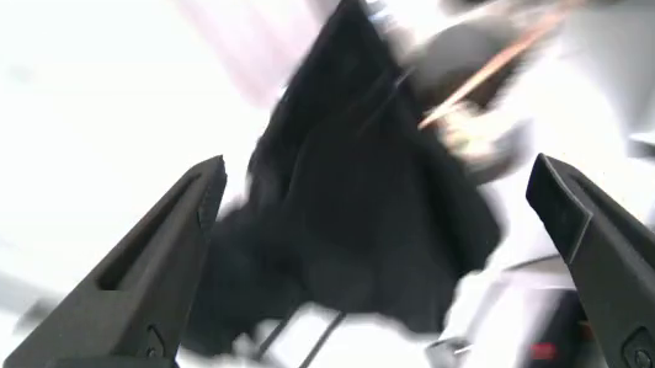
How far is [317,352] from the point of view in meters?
1.151

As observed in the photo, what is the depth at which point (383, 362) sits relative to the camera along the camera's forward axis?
1071 millimetres

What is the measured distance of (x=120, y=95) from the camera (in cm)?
122.8

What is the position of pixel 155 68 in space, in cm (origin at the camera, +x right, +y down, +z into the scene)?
(-54.1, -36.6, 127.9)

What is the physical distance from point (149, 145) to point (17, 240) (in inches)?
17.96

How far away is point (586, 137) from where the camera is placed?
1178 millimetres

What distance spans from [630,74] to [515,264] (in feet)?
2.472

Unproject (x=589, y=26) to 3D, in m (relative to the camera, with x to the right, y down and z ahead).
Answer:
(0.904, -0.545, 1.318)

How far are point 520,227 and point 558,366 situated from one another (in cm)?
43.7

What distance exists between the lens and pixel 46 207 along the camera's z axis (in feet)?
3.946

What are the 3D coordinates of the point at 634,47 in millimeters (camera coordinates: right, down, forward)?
(1023, -455, 1262)

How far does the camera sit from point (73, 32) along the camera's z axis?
1053 millimetres

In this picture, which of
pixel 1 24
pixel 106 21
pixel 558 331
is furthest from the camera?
pixel 106 21

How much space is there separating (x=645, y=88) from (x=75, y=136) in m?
1.723

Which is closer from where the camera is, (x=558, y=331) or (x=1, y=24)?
(x=558, y=331)

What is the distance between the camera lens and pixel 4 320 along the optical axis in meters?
1.252

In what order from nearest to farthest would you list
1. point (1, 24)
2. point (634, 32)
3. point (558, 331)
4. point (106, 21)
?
1. point (558, 331)
2. point (1, 24)
3. point (106, 21)
4. point (634, 32)

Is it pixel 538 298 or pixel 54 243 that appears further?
pixel 54 243

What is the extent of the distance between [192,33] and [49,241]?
0.781 m

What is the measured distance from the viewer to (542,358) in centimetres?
74.8

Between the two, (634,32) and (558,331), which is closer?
(558,331)

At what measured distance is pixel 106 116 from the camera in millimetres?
1228

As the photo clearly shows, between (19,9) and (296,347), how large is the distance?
1108 millimetres
